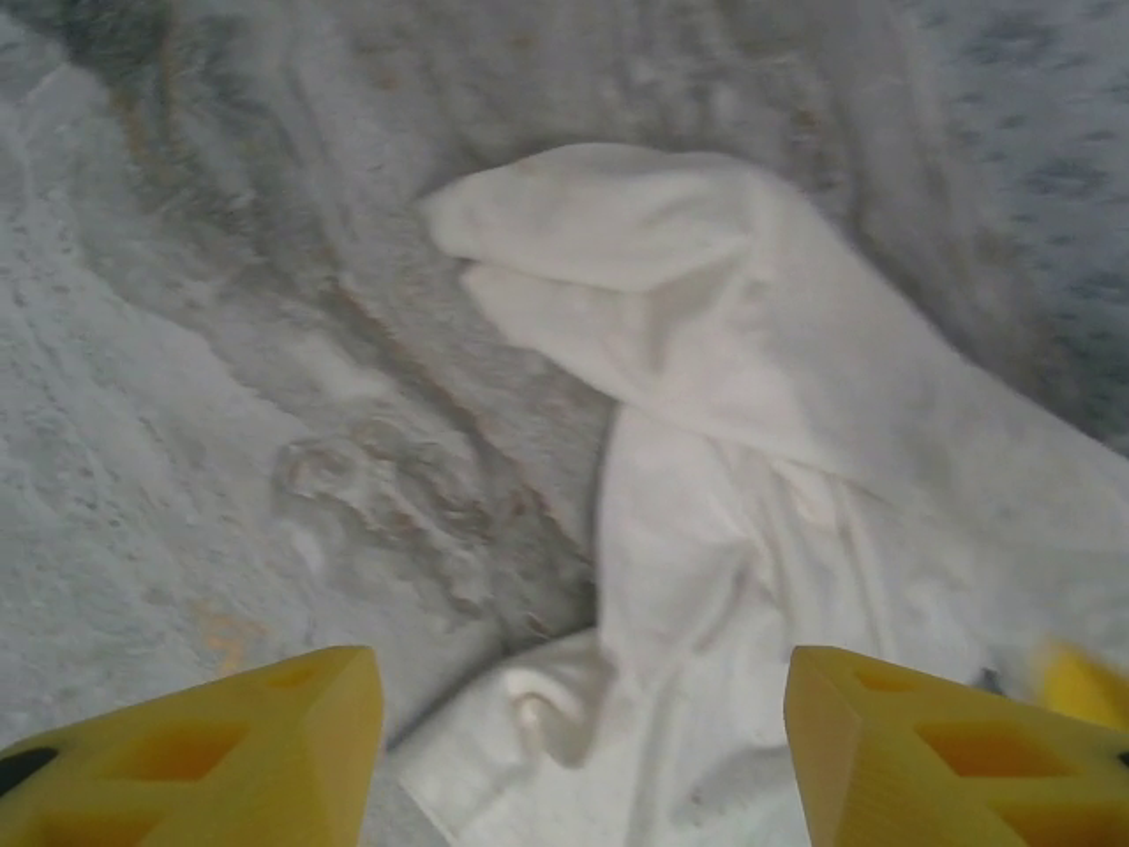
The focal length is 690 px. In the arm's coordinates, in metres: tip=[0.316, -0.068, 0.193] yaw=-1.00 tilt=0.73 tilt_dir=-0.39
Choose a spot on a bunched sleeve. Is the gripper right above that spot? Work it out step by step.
Bunched sleeve: pixel (602, 228)
Spot straight below the gripper: (279, 503)
Error right in the image ≈ 0.121 m
Error up in the image ≈ 0.104 m
Image right, in the arm's axes = (cos(yaw), sin(yaw)) = (cos(-1.00), sin(-1.00)) = (0.540, -0.841)
Image up, in the arm's axes = (-sin(yaw), cos(yaw)) = (0.841, 0.540)
Move = error right · image right + error up · image up = 0.121 · (0.540, -0.841) + 0.104 · (0.841, 0.540) = (0.153, -0.046) m
New position = tip + move = (0.316, -0.068) + (0.153, -0.046) = (0.469, -0.114) m
Distance to move = √(0.153² + (-0.046)²) = 0.160 m
Lined up (within 0.02 m)? 0.160 ≥ 0.02, so no
